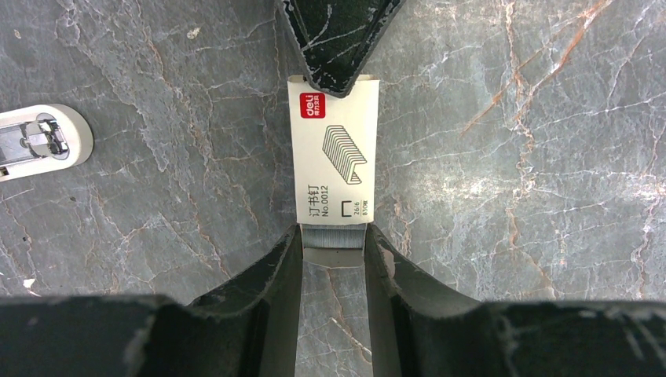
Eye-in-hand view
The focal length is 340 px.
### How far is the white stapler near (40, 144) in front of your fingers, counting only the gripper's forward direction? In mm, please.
23 millimetres

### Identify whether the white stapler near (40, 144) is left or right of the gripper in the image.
left

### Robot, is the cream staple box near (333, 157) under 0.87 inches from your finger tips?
no

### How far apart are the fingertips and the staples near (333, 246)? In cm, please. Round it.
1 centimetre

